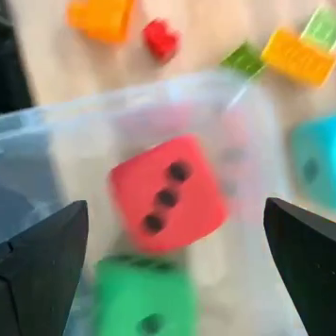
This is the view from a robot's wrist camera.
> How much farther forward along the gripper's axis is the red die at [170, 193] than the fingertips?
11.6 cm
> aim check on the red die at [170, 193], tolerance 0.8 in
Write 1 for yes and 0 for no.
0
